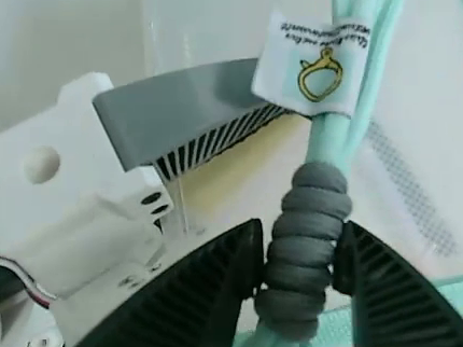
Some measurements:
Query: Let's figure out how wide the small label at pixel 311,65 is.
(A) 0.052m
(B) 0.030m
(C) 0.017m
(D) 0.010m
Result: (B)
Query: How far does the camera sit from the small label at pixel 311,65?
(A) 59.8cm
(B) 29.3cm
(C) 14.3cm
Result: (C)
